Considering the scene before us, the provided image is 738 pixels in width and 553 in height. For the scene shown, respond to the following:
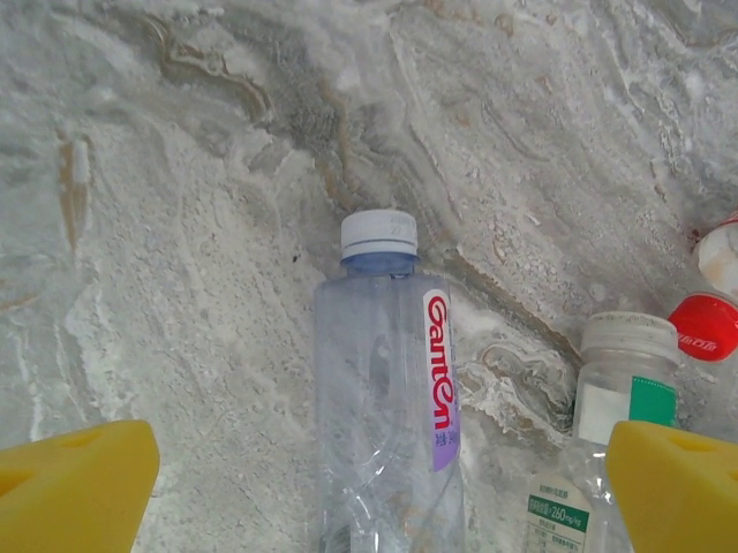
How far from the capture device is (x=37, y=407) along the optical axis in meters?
0.175

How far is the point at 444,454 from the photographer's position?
0.519 feet

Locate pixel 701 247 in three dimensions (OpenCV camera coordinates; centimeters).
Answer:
(18.8, -1.7, 25.7)

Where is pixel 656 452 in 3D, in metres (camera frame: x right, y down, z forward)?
(0.049, 0.030, 0.078)

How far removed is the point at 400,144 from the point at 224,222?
0.098m

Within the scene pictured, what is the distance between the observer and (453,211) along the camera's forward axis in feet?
0.775

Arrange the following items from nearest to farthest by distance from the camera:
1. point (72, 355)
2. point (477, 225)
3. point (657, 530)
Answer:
point (657, 530), point (72, 355), point (477, 225)

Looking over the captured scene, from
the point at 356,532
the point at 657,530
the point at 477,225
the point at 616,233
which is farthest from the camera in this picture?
the point at 616,233

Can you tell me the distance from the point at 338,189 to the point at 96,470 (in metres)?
0.169

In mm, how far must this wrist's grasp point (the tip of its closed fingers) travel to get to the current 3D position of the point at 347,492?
79

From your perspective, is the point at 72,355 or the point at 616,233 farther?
the point at 616,233

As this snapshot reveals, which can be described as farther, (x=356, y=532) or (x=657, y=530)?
(x=356, y=532)

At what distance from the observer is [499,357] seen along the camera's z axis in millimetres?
227

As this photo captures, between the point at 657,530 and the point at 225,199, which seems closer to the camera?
the point at 657,530

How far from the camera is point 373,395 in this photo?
0.160 meters

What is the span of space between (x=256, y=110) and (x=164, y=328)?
0.369ft

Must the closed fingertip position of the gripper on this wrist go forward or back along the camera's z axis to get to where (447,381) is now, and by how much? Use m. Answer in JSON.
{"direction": "forward", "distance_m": 0.073}

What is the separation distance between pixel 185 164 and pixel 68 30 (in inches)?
3.20

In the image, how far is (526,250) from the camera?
24.3cm

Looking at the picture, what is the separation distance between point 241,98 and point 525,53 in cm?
16.9

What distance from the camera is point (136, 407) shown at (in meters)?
0.183

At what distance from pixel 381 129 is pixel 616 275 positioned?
0.154 m

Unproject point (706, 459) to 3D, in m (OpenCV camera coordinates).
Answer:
(0.053, 0.029, 0.072)

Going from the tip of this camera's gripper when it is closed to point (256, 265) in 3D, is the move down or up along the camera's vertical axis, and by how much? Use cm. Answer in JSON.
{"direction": "up", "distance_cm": 4.0}

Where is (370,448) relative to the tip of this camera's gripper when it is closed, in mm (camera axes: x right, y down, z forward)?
(-3, 25, 64)

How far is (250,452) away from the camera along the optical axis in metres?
0.191

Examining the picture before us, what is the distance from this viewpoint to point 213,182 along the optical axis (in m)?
0.208
